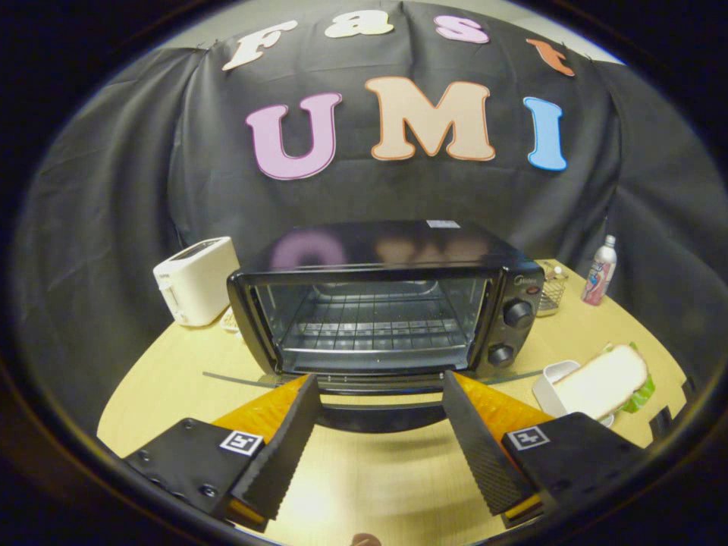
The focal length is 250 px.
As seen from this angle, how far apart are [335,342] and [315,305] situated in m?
0.091

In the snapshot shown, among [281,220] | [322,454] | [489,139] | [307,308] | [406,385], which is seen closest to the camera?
[322,454]

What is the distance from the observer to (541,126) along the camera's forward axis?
473 mm

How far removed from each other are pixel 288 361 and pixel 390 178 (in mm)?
548

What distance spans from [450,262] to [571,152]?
2.617 feet

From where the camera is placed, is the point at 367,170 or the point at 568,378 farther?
the point at 367,170

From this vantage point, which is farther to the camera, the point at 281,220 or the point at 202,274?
the point at 281,220

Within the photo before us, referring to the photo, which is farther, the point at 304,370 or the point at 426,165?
the point at 426,165

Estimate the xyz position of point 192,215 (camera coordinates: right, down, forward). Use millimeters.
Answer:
(-598, -233, 693)

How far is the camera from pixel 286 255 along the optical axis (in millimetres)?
250

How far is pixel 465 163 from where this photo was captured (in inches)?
22.37

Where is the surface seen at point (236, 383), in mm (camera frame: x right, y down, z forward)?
(-179, 169, 276)

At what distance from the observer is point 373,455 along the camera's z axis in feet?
0.605

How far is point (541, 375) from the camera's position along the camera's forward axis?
0.210 meters

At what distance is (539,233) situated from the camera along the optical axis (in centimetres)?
63.8

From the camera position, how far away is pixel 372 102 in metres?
0.500

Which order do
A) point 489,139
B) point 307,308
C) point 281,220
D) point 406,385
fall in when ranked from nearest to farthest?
point 406,385 → point 307,308 → point 489,139 → point 281,220

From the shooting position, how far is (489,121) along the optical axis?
498 mm

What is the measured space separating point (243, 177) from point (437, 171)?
0.563 metres

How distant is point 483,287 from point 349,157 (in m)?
0.545

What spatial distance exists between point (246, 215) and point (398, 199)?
1.513 ft

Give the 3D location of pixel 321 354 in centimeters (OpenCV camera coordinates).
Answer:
(-5.5, 11.5, 29.0)

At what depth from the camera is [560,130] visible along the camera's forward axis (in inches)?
18.34
